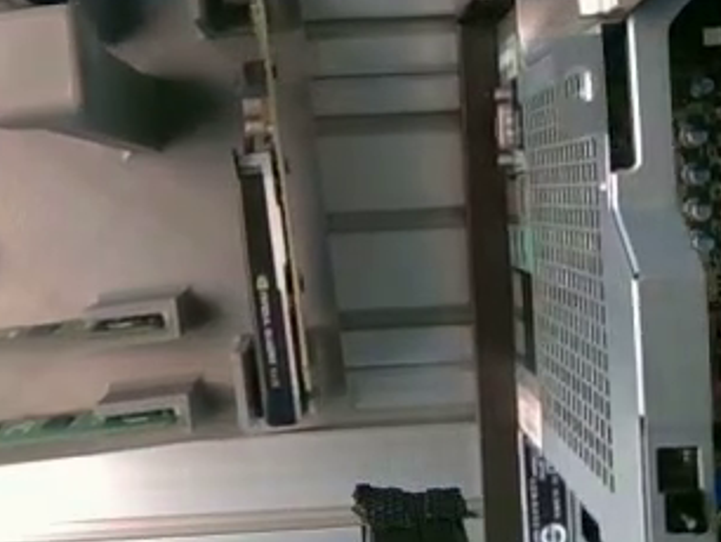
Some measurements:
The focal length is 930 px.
(1) Give me the range from the camera to the point at column 149, row 95. Use cm. Reply in plain English.
Solution: It's about 35.5 cm away.
(2) Can you estimate how far the point at column 147, row 507 is from the point at column 149, row 95 in cm? Reply in plain English.
Solution: Approximately 16.6 cm.
(3) What is the Euclidean distance between the point at column 573, row 194 and the point at column 533, row 142 in cm? Reply in plain English.
Solution: 5.2 cm
(4) i need the depth for the point at column 533, row 142
Use cm. Reply in plain English.
Solution: Depth: 31.1 cm.
